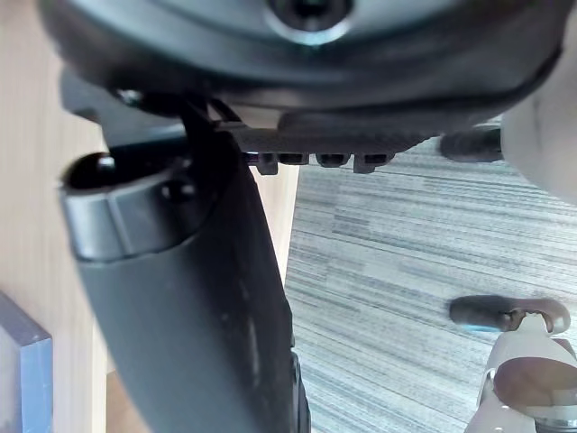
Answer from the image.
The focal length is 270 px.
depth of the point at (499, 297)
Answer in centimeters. The z-distance from the camera to the point at (499, 297) is 54.6 centimeters.
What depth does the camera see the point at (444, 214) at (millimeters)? The point at (444, 214) is at a depth of 584 millimeters.
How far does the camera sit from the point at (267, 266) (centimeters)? The camera sees the point at (267, 266) at a depth of 7.7 centimeters.
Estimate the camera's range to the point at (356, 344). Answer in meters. In this image, the depth of the point at (356, 344) is roughly 0.697 meters.
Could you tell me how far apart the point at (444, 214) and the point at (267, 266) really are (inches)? A straight line from the point at (444, 214) to the point at (267, 266) would be 23.8 inches long.
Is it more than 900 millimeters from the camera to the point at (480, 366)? No.
